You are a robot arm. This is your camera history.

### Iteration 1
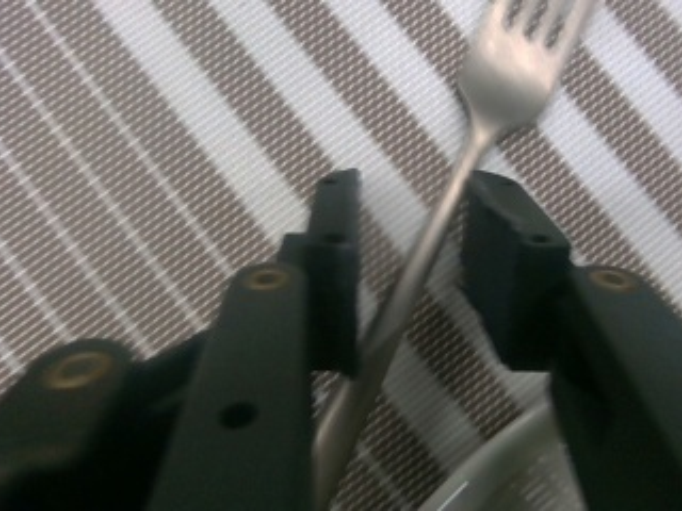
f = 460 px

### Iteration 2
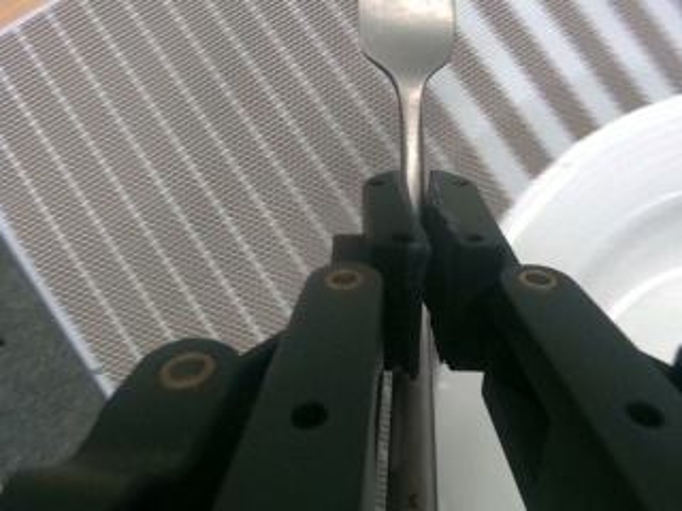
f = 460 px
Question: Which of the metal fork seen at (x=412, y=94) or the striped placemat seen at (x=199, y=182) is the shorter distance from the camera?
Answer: the metal fork

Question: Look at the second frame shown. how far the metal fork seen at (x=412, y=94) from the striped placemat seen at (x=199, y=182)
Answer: about 3 inches

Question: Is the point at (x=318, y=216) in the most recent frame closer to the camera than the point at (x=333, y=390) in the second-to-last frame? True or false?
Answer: false

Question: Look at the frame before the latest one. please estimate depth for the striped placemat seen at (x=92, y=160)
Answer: about 4 inches

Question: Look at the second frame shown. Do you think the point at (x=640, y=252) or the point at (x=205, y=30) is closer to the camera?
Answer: the point at (x=640, y=252)

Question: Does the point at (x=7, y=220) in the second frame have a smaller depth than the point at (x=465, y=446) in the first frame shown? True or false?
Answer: false

